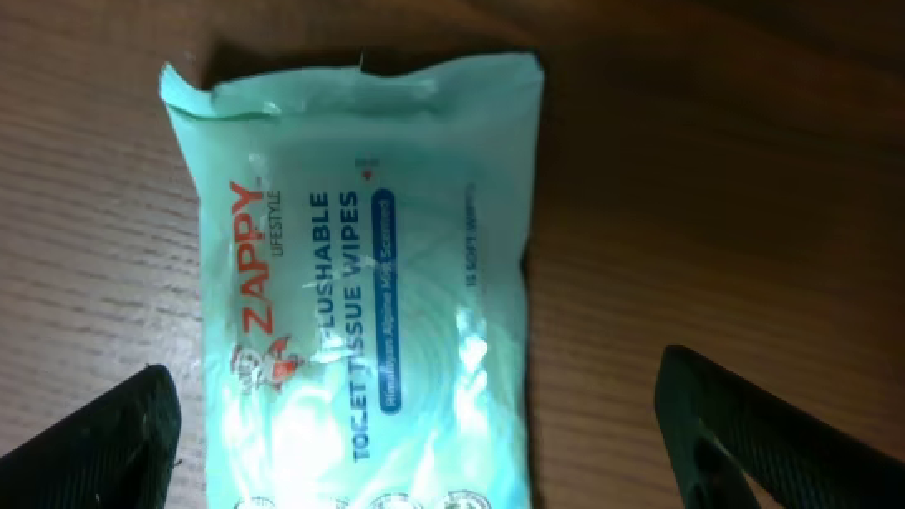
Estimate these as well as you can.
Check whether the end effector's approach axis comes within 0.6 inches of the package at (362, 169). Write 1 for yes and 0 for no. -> 0
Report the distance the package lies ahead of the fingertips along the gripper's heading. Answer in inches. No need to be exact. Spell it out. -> one inch
